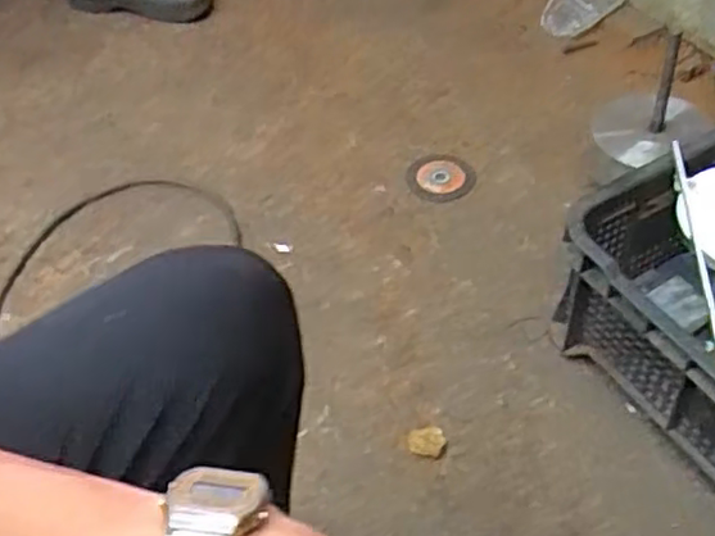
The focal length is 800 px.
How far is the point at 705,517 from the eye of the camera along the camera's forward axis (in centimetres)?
78.1

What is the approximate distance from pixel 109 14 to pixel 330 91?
0.433m

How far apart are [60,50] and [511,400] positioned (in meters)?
1.053

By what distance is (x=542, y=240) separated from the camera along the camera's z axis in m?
1.049

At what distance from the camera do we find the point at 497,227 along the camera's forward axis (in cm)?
108.4

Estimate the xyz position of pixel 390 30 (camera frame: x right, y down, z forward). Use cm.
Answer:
(5.8, -41.4, 139.2)

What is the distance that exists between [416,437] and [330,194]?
402 mm

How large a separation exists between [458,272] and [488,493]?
1.011ft

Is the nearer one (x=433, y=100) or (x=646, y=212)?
(x=646, y=212)

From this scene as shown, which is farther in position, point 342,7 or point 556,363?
point 342,7

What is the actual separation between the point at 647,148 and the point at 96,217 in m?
0.752

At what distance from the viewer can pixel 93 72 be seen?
1.420 meters

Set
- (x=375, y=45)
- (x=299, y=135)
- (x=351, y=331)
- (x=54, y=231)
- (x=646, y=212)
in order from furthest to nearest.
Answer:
1. (x=375, y=45)
2. (x=299, y=135)
3. (x=54, y=231)
4. (x=351, y=331)
5. (x=646, y=212)

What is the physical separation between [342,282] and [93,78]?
670mm

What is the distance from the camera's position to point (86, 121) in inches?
52.90

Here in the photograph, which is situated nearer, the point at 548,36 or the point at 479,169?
the point at 479,169

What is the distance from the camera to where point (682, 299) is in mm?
846

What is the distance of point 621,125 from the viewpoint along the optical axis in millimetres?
1074

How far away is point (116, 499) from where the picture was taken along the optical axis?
0.974 feet

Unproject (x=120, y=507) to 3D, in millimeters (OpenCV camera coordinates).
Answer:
(-85, 86, 293)

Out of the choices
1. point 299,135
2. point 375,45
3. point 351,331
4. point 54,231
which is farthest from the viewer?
point 375,45

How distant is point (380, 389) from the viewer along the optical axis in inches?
36.61

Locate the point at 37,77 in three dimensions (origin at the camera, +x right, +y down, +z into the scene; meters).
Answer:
(-0.548, -0.328, 1.416)
